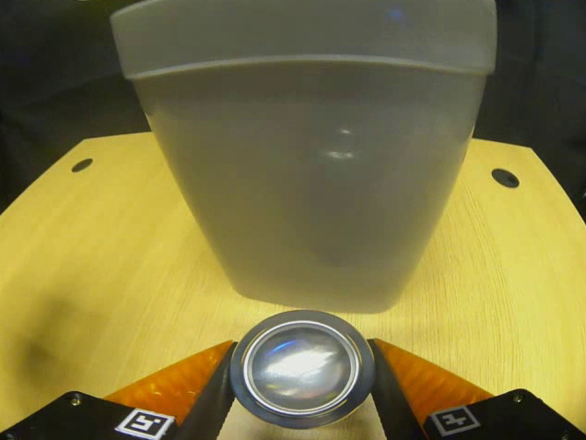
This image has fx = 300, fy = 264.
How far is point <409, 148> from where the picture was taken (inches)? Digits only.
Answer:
5.0
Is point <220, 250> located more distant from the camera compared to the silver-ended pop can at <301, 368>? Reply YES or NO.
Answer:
YES.
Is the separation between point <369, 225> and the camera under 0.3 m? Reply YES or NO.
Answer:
YES.
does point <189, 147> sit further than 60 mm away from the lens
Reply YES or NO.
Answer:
YES.
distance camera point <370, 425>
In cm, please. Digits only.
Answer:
17.6
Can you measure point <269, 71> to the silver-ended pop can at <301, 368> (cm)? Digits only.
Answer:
14.4
